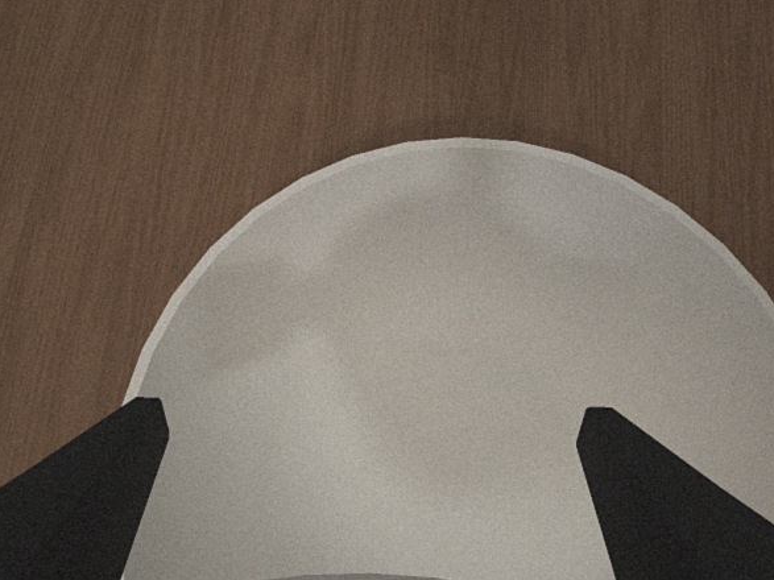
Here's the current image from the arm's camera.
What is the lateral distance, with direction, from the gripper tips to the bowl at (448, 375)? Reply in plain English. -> Roughly 24 mm right.
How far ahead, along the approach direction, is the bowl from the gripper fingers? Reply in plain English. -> Looks like 62 mm.
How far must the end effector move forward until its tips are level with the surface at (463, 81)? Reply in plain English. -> 144 mm in the pointing direction.
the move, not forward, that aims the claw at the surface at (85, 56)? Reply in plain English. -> Shift it 116 mm left and 47 mm up.
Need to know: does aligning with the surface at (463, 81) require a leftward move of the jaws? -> no
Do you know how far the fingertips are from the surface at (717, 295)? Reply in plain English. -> About 111 mm straight-line.
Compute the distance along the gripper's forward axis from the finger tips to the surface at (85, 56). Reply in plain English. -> About 150 mm, forward only.
